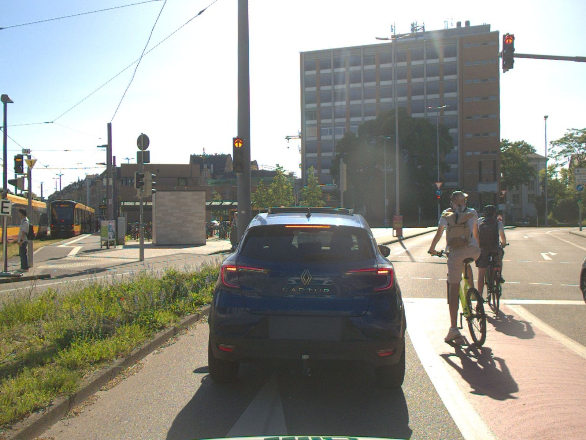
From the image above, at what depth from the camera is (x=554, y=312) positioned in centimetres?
983

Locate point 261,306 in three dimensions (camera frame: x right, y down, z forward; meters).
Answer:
(-0.27, 0.70, 5.03)

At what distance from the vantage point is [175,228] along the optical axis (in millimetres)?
32049

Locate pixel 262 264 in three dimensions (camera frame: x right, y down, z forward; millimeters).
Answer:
(-256, 362, 5017)

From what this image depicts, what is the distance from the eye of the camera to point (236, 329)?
16.3ft

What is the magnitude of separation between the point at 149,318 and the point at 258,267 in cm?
300

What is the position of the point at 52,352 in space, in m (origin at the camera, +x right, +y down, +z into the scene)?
(-2.41, 1.26, 5.89)

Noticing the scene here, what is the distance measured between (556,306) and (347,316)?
684 cm

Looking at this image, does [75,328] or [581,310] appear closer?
[75,328]

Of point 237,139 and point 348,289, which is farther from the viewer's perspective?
point 237,139

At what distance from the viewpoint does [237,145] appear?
14.1 metres

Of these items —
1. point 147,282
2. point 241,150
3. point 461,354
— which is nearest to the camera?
point 461,354

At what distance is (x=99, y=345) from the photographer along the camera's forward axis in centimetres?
601

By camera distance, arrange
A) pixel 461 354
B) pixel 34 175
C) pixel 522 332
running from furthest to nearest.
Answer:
pixel 34 175, pixel 522 332, pixel 461 354

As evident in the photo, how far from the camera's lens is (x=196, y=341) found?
733 centimetres

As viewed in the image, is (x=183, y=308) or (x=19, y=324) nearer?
(x=19, y=324)

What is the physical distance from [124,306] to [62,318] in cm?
99

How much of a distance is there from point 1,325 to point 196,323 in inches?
98.6

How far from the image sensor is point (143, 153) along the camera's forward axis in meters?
22.1

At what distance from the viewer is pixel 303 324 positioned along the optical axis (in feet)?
16.3

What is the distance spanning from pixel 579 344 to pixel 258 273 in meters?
4.66

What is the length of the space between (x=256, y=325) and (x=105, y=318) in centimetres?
286

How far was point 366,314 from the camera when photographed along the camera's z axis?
16.2 feet
